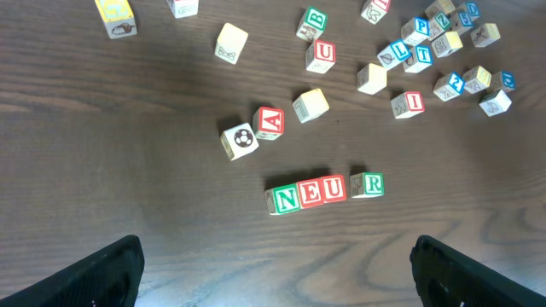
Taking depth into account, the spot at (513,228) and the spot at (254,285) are 44.2cm apart.
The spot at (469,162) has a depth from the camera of 45.4cm.
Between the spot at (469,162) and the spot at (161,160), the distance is 47.1cm.
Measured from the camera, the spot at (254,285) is 30.4cm away.
